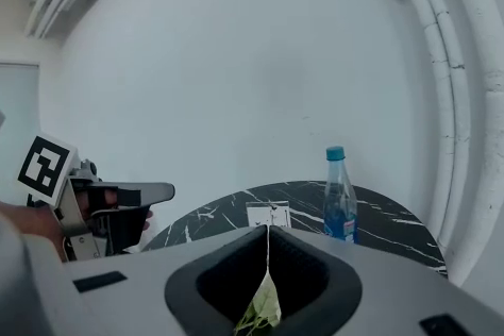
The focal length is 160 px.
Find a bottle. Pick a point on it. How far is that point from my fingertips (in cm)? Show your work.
Where the fingertips would meet: pixel (260, 226), depth ≈ 10.7 cm
Bottle: pixel (337, 197), depth ≈ 26.2 cm
Ahead = object depth - fingertip depth = 26.2 - 10.7 = 15.5 cm
Right of the fingertips ≈ 12.4 cm
Down from the fingertips ≈ 2.8 cm
Total distance = √(ahead² + right² + down²) = √(15.5² + 12.4² + 2.8²) = 20.0 cm
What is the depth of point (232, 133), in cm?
75.2
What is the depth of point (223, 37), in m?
0.673
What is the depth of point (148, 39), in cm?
73.8
